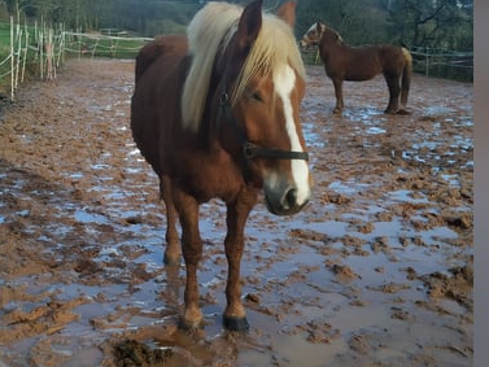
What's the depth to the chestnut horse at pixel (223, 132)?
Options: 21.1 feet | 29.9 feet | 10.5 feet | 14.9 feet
10.5 feet
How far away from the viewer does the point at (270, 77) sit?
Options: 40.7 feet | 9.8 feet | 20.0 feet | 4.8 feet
9.8 feet
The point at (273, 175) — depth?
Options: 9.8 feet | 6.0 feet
9.8 feet
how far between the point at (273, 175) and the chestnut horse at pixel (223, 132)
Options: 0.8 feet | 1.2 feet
1.2 feet
